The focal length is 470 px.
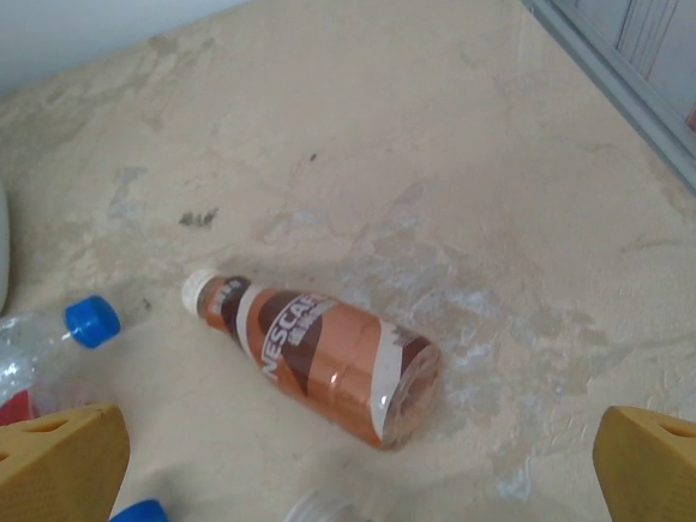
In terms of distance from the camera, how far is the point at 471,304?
28.4 centimetres

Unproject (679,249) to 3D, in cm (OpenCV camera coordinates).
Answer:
(19.6, -0.7, 27.2)

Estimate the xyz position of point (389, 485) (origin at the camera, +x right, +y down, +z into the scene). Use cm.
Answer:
(2.2, 11.7, 24.5)

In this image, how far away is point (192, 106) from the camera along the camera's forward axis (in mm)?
433

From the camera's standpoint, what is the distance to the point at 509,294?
0.28 m

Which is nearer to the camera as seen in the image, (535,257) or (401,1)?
(535,257)

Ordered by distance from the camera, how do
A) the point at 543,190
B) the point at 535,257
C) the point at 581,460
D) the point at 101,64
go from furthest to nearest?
the point at 101,64 > the point at 543,190 > the point at 535,257 > the point at 581,460

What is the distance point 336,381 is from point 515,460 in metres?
0.10

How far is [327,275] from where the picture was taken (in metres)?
0.32

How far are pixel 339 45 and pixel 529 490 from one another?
384mm

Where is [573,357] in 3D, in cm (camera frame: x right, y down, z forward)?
(12.4, 5.3, 25.6)

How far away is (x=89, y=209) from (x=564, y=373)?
0.38m

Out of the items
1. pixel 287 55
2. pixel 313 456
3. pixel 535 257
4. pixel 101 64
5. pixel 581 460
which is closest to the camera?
pixel 581 460

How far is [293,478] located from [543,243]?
0.20 meters

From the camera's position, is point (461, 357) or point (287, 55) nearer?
point (461, 357)

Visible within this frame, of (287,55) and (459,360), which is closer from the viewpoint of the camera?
(459,360)

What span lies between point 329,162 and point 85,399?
0.23 metres

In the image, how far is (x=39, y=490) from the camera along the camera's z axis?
0.236 ft

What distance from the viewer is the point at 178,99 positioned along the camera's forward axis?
17.45 inches

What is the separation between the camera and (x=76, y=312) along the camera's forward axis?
0.29 metres

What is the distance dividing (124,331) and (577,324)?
291 mm

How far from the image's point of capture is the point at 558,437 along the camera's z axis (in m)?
0.24

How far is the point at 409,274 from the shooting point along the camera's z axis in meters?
0.30
